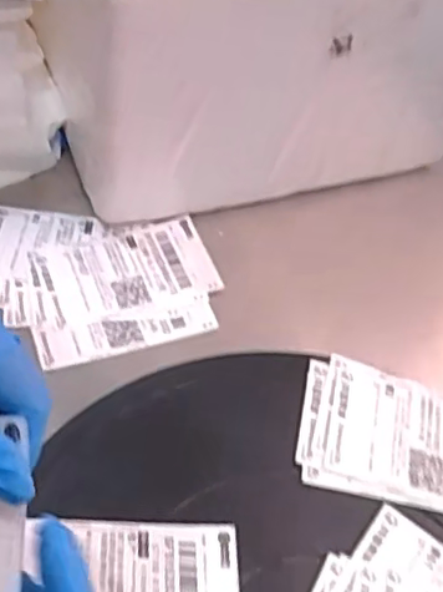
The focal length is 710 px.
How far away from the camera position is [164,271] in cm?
55.3

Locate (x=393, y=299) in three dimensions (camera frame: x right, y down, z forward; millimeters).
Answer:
(127, 2, 567)

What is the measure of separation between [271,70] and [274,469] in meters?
0.262

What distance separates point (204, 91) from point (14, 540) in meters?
0.336

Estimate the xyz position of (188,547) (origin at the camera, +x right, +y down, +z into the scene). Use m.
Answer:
(-0.020, 0.142, 0.412)

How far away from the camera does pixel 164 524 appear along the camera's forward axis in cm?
41.7

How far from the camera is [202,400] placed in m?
0.474

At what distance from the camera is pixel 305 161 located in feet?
1.922

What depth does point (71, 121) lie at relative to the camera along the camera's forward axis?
1.954 feet

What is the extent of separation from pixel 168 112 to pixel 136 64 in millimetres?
52

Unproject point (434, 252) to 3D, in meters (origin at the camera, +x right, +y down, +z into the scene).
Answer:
(0.168, -0.036, 0.605)

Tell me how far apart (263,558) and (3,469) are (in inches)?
8.90

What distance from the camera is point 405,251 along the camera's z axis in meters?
0.600

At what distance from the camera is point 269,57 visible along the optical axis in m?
0.478

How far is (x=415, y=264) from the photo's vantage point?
0.592 m

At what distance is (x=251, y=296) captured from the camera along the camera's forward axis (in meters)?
0.544
